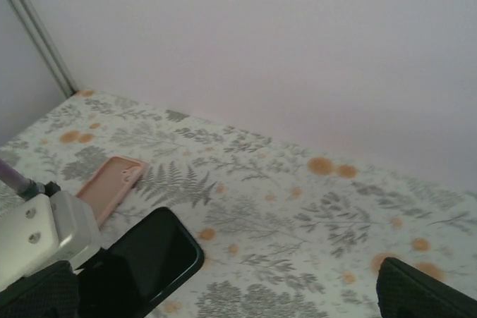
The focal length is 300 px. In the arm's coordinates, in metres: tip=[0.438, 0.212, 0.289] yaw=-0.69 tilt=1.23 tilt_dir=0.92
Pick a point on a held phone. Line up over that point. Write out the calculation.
Held phone: at (152, 257)
Where the gripper would land: below the image
Gap right in the image ~ -0.088 m
Gap up in the image ~ 0.094 m
Image right, in the arm's axes = (cos(yaw), sin(yaw)) = (cos(-0.69), sin(-0.69)) = (0.771, -0.637)
Image up, in the arm's axes = (-sin(yaw), cos(yaw)) = (0.637, 0.771)
Move = gap right * image right + gap up * image up = -0.088 * (0.771, -0.637) + 0.094 * (0.637, 0.771) = (-0.008, 0.129) m
New position = tip + move = (0.438, 0.212) + (-0.008, 0.129) = (0.430, 0.341) m
Distance to move = sqrt((-0.008)**2 + 0.129**2) = 0.129 m
Lined up before moving (within 0.02 m)? 0.129 >= 0.02, so no
